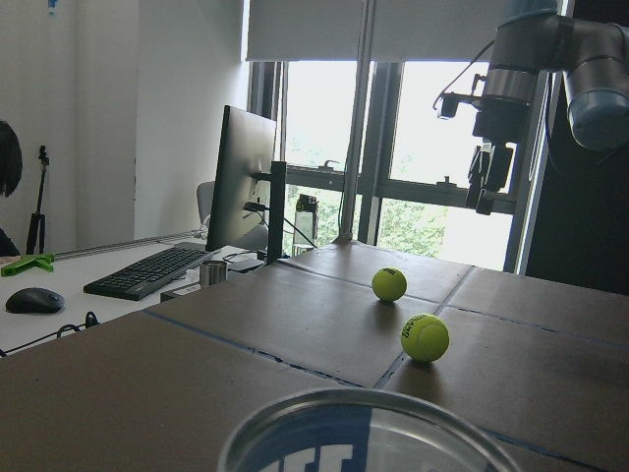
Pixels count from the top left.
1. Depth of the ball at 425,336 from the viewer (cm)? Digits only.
62.6
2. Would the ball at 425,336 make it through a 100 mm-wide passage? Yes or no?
Yes.
